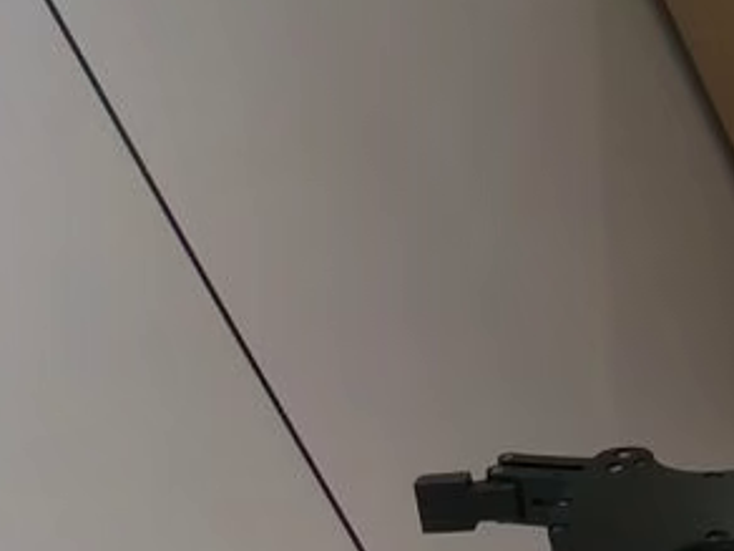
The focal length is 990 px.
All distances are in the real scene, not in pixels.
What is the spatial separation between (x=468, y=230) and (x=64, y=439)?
0.340 metres

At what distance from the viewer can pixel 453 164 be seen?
728mm

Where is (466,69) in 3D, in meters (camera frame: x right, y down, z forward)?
(0.076, -0.155, 0.758)

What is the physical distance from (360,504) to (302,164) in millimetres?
216

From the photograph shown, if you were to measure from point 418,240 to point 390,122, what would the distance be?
84mm

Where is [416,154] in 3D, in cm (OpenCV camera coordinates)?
(3.6, -8.4, 70.4)

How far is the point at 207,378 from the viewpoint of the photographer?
560mm

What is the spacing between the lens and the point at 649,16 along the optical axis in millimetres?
960

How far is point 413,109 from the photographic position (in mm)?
711

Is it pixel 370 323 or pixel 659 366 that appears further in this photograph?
pixel 659 366

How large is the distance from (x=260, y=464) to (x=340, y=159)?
207 millimetres

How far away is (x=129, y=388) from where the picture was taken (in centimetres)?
52.8

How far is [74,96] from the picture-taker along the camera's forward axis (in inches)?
21.52

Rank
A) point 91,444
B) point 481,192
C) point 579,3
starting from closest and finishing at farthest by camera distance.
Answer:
point 91,444 < point 481,192 < point 579,3

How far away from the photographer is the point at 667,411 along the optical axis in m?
0.864

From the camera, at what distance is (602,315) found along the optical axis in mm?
825

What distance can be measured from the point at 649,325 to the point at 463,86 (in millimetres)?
285

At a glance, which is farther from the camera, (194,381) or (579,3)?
(579,3)

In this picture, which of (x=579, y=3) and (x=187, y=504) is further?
(x=579, y=3)

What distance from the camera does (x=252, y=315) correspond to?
1.930 feet

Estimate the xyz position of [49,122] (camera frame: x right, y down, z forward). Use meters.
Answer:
(-0.164, -0.079, 0.533)

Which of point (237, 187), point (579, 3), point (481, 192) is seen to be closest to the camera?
point (237, 187)

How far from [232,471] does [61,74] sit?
9.16 inches
